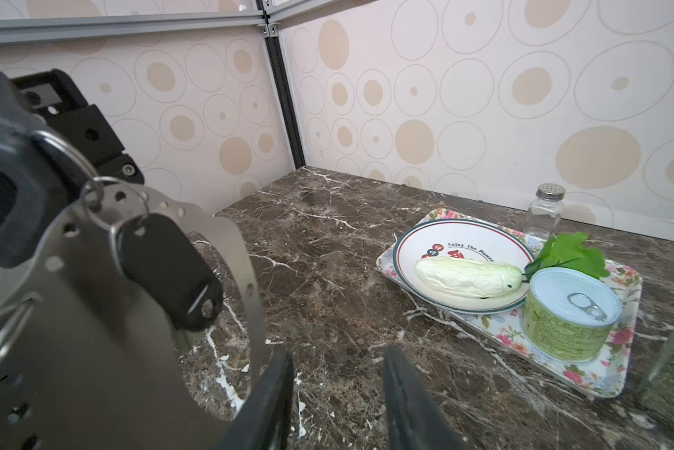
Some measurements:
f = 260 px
**How far am I from the white plate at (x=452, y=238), measured at the fingertips?
(A) 0.791 m (B) 0.118 m (C) 0.420 m (D) 0.223 m**
C

**Operator check: the can left or right of TCP?
(A) right (B) left**
A

**What's the sideways correction so the jaws line up with the tray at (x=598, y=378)?
(A) 0.263 m right (B) 0.263 m left**
A

**As viewed from the wrist camera, by how much is the tray above or below the gripper's line?
(A) 0.171 m up (B) 0.171 m down**
B

